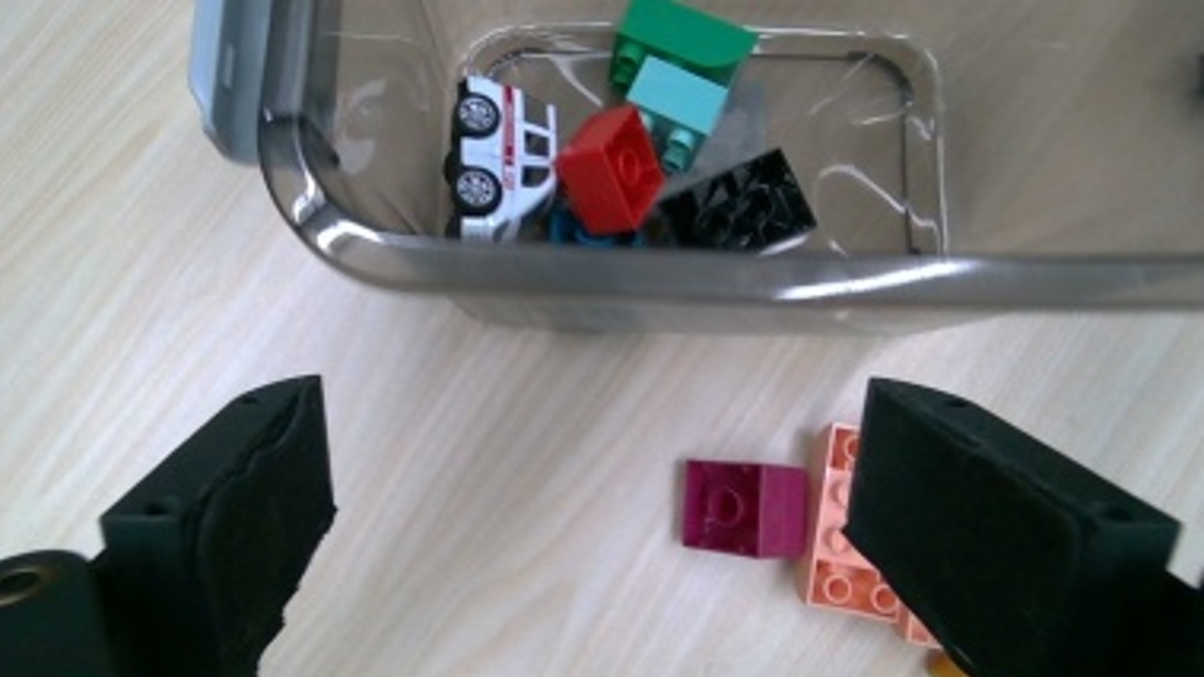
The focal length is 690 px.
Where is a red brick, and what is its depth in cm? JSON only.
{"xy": [614, 166], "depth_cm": 23.1}
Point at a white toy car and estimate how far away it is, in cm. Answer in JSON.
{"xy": [503, 144], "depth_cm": 23.3}
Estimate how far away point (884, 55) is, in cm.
27.8
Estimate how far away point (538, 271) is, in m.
0.139
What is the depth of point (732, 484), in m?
0.240
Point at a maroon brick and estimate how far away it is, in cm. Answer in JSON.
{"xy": [738, 506], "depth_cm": 23.7}
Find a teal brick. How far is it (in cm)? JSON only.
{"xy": [675, 96], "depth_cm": 24.1}
